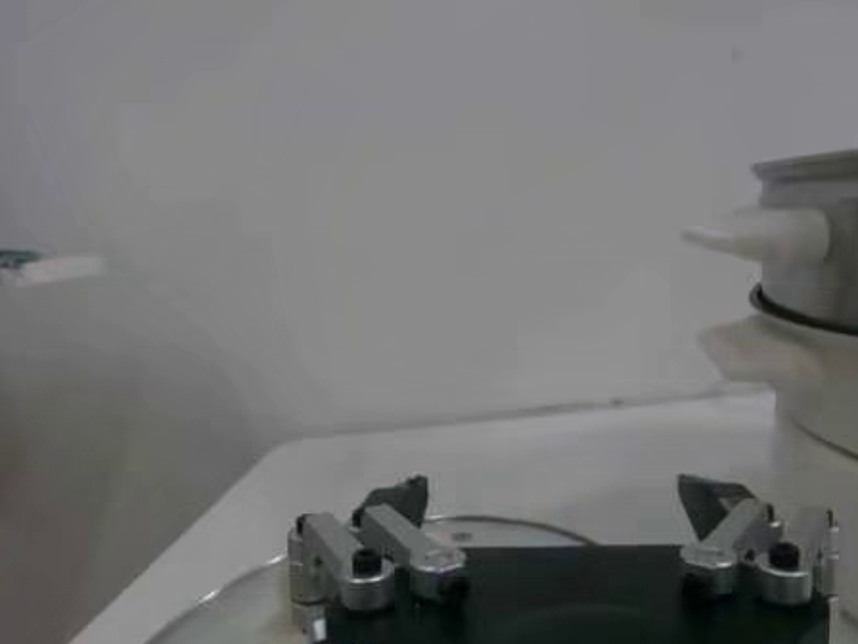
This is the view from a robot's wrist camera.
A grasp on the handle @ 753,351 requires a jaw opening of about 2.8 cm.
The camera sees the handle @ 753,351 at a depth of 30.5 cm.
